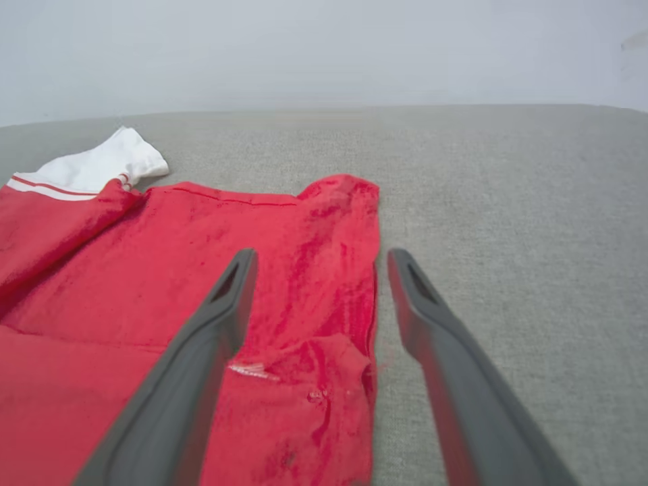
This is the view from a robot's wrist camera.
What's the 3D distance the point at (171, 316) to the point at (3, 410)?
roughly 9.9 cm

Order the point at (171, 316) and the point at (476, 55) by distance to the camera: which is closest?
the point at (171, 316)

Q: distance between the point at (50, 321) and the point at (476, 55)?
roughly 61.1 cm

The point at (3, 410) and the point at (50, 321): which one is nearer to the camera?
the point at (3, 410)

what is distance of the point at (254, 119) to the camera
roughly 39.9 cm

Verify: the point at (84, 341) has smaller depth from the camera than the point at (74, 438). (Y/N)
N

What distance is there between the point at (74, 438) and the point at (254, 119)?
roughly 34.8 cm

